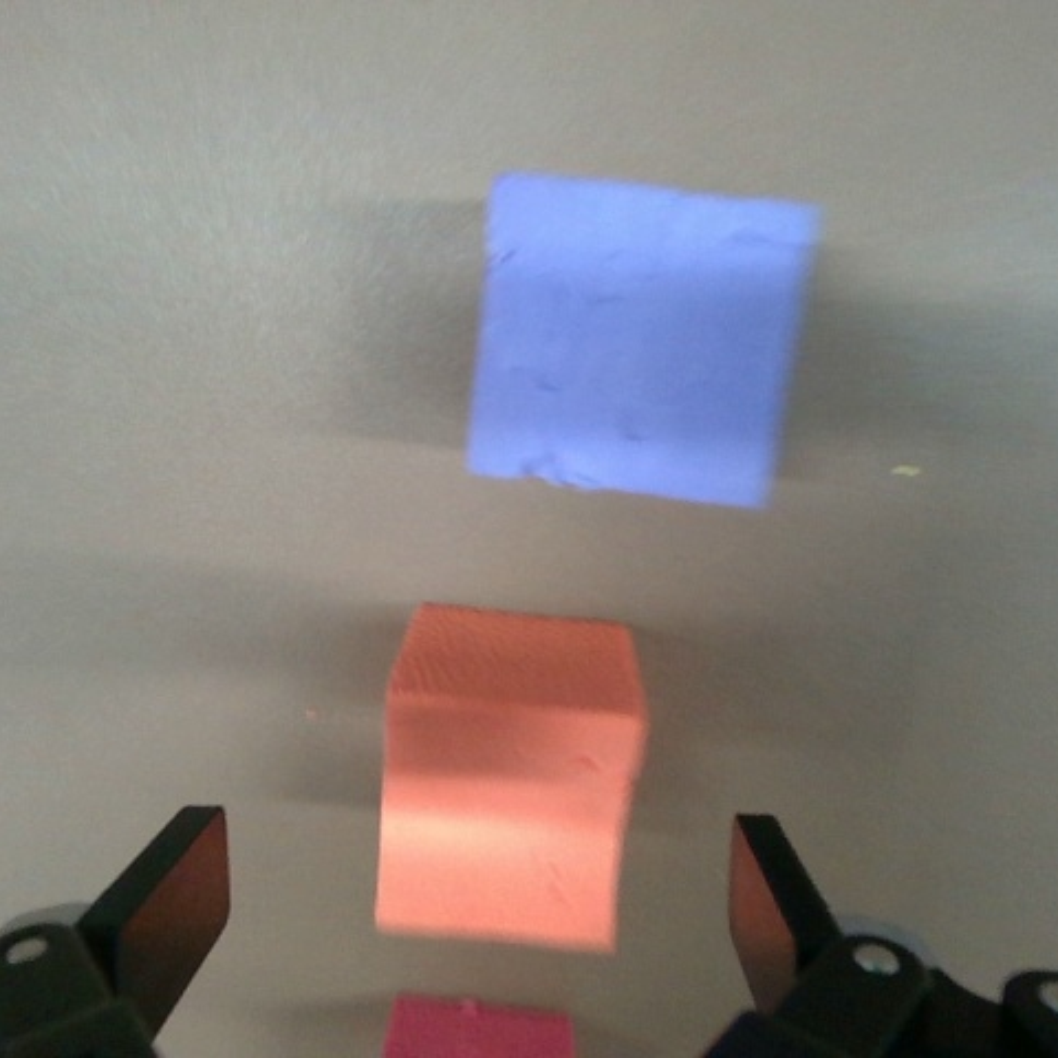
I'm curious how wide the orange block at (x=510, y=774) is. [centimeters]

The orange block at (x=510, y=774) has a width of 5.7 cm.

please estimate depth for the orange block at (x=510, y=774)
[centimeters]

Seen from the camera, the orange block at (x=510, y=774) lies at a depth of 19.5 cm.

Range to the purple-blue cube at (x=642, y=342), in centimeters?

Looking through the camera, the purple-blue cube at (x=642, y=342) is about 16.8 cm away.

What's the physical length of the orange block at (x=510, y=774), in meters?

The physical length of the orange block at (x=510, y=774) comes to roughly 0.083 m.

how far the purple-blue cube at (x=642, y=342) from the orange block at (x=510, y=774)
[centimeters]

Measured point to point, the purple-blue cube at (x=642, y=342) and the orange block at (x=510, y=774) are 10.0 cm apart.

